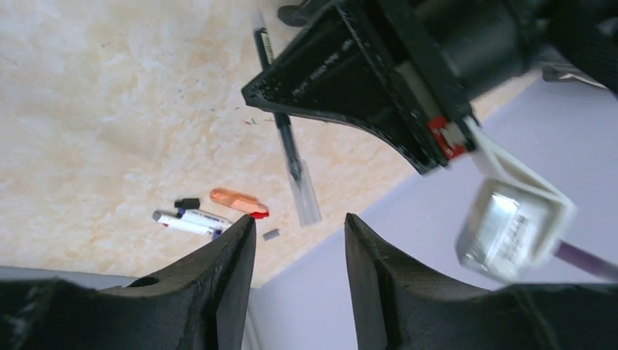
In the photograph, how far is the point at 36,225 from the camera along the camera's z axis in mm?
376

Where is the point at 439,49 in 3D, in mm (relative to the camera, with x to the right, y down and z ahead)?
(55, -54, 132)

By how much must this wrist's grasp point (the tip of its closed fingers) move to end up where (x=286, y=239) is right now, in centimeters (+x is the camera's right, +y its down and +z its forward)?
(-4.3, 10.9, 51.0)

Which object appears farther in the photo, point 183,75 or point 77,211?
point 77,211

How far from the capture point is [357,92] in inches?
6.59

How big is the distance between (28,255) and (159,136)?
25.1 centimetres

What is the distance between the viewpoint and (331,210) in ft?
2.12

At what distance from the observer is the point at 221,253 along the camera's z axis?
0.10 meters

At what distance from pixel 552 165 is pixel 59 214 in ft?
2.54

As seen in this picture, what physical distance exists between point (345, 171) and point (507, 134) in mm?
346

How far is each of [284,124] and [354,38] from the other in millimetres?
65

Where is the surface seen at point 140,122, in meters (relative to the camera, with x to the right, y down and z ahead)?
(-0.180, -0.059, 0.333)

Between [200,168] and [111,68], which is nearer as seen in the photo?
[111,68]

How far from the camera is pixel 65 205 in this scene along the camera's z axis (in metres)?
0.37

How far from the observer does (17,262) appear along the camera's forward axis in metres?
0.41

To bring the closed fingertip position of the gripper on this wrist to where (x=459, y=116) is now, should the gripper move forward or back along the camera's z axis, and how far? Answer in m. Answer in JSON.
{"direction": "back", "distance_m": 0.018}

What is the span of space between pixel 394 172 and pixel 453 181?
128 millimetres

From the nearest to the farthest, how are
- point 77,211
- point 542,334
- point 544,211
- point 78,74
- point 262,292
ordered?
point 542,334 < point 544,211 < point 78,74 < point 77,211 < point 262,292

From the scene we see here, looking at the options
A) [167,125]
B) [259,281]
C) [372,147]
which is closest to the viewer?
[167,125]

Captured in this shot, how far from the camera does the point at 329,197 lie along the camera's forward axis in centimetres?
60.5

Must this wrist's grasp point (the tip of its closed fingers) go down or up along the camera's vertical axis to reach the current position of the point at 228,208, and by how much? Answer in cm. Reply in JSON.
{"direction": "down", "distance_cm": 3.0}

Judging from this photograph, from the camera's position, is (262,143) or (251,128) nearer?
(251,128)

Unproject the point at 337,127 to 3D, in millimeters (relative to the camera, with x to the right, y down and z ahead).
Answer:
(41, -73, 466)

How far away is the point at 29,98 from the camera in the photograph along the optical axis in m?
0.27

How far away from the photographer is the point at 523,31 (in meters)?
0.13

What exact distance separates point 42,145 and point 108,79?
101 millimetres

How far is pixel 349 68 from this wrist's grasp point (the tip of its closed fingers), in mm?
84
